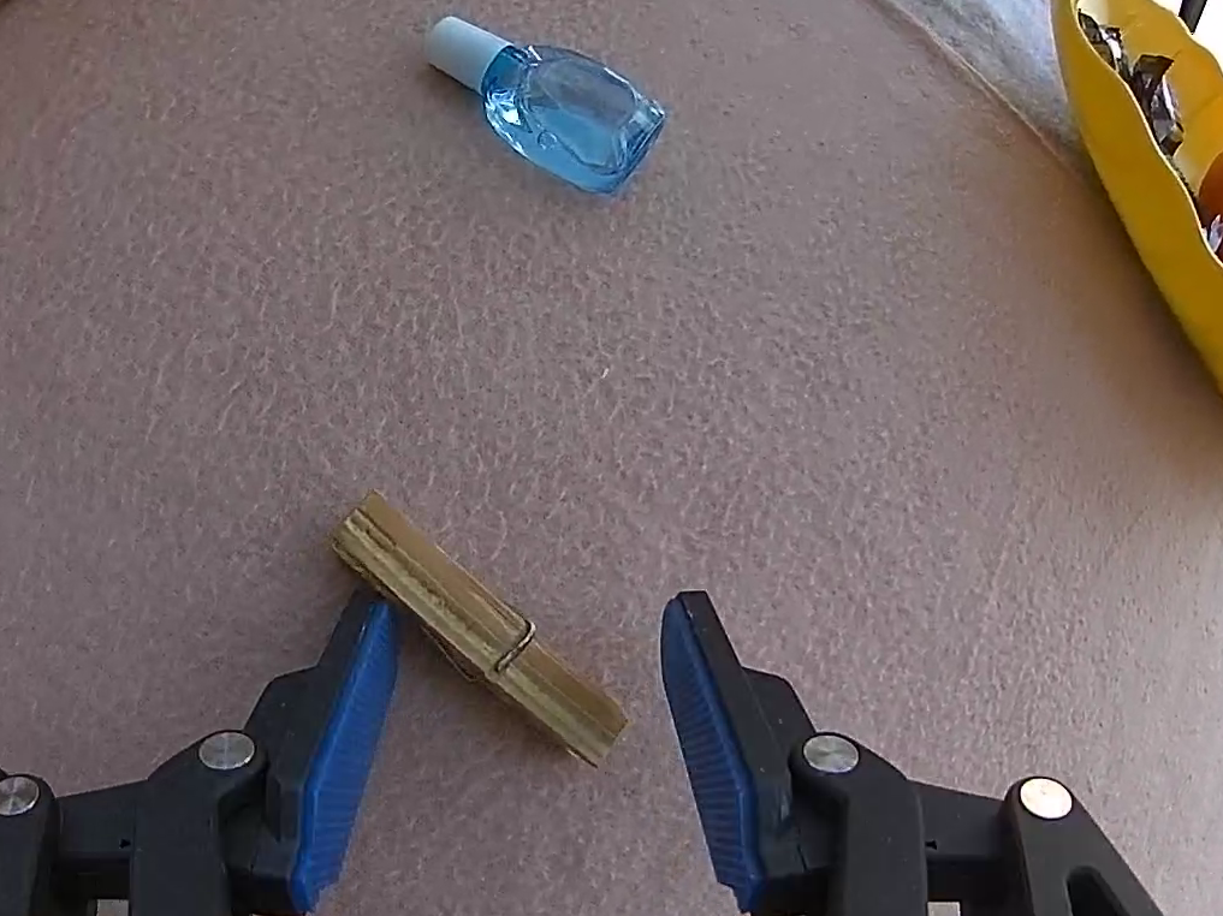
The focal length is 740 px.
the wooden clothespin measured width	0.5 inches
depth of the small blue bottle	5.8 inches
